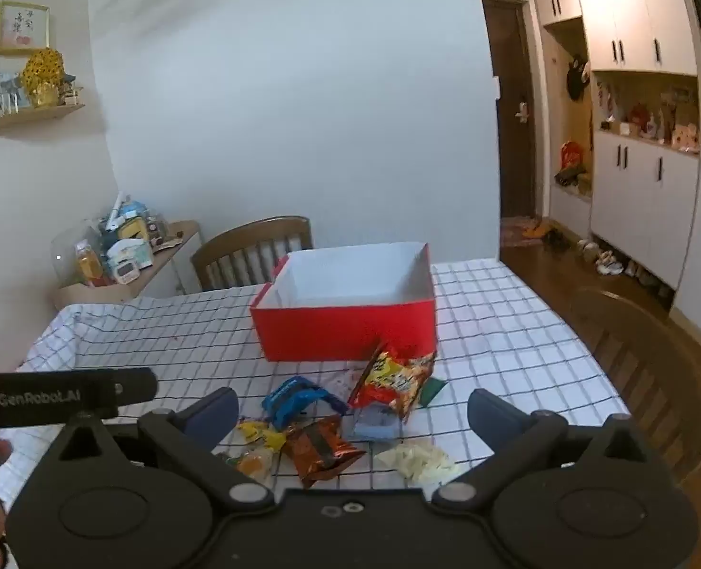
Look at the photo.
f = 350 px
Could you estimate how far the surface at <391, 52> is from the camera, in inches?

Around 44.5 inches

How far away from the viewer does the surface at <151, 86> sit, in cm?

Around 112.0 centimetres

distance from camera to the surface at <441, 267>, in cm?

Around 79.7 centimetres

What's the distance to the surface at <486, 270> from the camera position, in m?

Around 0.758 metres

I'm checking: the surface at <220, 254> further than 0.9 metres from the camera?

Yes

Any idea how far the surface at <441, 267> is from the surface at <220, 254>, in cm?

Around 77.6 centimetres

